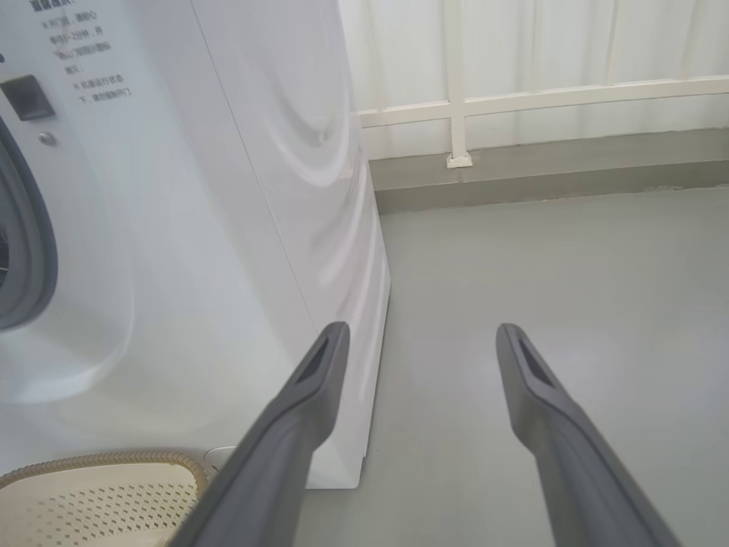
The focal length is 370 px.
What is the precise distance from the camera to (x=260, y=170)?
27.8 centimetres

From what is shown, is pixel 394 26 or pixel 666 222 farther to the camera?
pixel 394 26

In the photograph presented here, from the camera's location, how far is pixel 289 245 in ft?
1.03

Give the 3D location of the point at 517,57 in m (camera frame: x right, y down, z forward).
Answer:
(0.402, -0.571, 0.979)

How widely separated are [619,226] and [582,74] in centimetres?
44.7

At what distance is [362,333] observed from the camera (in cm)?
51.9

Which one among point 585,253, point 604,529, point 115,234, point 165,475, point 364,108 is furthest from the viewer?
point 364,108

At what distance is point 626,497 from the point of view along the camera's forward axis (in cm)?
5.3

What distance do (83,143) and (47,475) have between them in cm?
40.4

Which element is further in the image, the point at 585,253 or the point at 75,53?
the point at 585,253

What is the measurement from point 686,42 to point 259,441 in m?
1.27

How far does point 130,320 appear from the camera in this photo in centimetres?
30.0

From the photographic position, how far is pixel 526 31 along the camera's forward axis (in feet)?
3.10

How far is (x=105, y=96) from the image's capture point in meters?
0.20

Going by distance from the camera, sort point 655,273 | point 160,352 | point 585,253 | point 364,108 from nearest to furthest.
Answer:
point 160,352, point 655,273, point 585,253, point 364,108

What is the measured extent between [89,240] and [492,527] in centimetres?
46.9

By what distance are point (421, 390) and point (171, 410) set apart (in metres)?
0.34

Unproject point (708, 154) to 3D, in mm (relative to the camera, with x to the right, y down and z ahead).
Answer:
(895, -317, 878)

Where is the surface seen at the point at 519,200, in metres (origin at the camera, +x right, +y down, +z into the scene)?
(0.422, -0.199, 0.994)

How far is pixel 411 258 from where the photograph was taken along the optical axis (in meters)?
0.87

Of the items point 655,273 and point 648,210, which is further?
point 648,210

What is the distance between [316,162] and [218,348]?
205 mm

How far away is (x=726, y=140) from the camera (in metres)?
0.93
